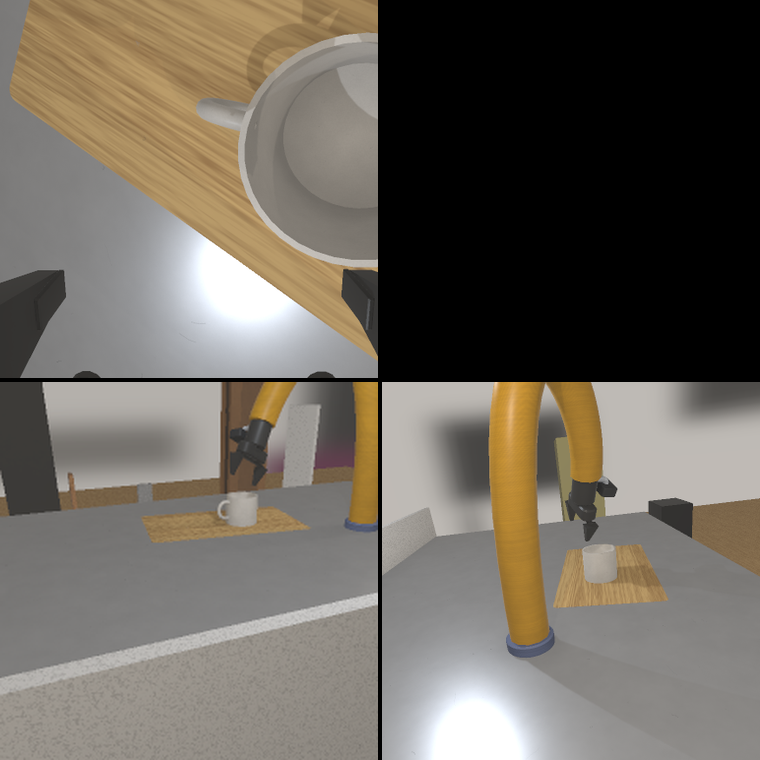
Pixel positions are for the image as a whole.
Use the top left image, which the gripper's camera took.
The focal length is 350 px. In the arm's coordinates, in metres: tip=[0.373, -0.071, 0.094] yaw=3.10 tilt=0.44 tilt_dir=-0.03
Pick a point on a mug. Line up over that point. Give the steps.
Mug: at (359, 149)
Spot straight below the gripper: (288, 190)
Gap right in the image ≈ 0.040 m
Gap up in the image ≈ 0.030 m
Image right, in the arm's axes = (cos(yaw), sin(yaw)) = (cos(3.10), sin(3.10)) = (-0.999, 0.042)
Image up, in the arm's axes = (-sin(yaw), cos(yaw)) = (-0.042, -0.999)
Move = gap right * image right + gap up * image up = 0.040 * (-0.999, 0.042) + 0.030 * (-0.042, -0.999) = (-0.041, -0.028) m
Goal = tip + move = (0.373, -0.071) + (-0.041, -0.028) = (0.332, -0.099) m
Length of the move = sqrt((-0.041)^2 + (-0.028)^2) = 0.050 m
Lined up before moving (within 0.02 m)? 0.050 >= 0.02, so no
